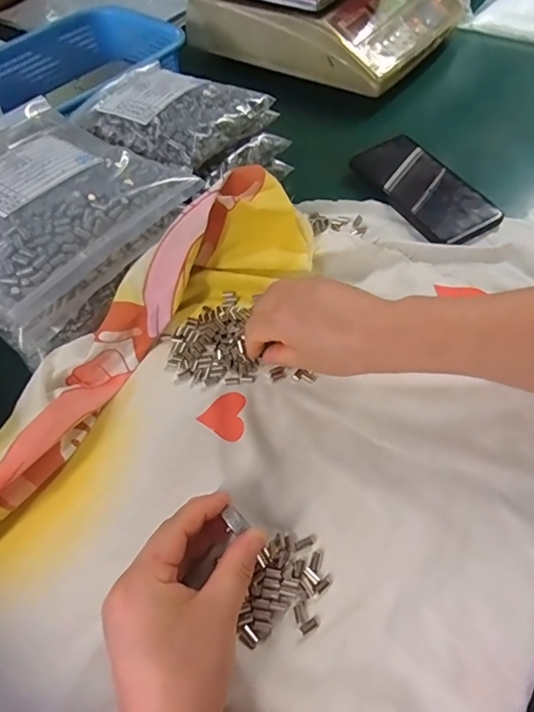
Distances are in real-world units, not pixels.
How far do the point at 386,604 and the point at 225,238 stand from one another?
31.5cm

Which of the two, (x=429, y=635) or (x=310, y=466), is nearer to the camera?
(x=429, y=635)

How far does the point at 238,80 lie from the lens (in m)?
0.693

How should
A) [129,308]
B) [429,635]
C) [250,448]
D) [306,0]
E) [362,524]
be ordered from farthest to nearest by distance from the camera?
[306,0] → [129,308] → [250,448] → [362,524] → [429,635]

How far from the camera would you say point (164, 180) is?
397 millimetres

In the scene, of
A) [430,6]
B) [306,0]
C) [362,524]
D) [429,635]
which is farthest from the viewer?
[430,6]

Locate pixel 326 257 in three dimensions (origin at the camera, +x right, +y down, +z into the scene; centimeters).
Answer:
(5.5, -9.0, 43.2)

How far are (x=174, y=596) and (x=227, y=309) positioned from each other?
25.3 centimetres

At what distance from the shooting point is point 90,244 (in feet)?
1.183

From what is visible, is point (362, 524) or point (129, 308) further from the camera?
point (129, 308)

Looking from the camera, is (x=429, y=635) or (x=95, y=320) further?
(x=95, y=320)

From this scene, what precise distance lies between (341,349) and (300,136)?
516 millimetres

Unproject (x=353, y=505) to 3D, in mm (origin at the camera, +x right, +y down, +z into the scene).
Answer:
(58, 102, 320)

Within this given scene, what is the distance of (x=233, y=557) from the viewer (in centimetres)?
26.2

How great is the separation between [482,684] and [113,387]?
31.8cm

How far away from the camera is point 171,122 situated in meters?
0.437

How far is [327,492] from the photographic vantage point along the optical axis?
0.327 metres

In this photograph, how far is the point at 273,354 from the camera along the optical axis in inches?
14.58

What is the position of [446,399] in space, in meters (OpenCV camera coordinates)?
(0.137, 0.033, 0.361)

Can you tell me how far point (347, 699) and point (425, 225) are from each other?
39.2 cm

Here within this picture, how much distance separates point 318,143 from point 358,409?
0.507 m

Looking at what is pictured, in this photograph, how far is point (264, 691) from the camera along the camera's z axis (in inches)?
10.22

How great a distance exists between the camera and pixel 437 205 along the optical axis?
47.1 centimetres
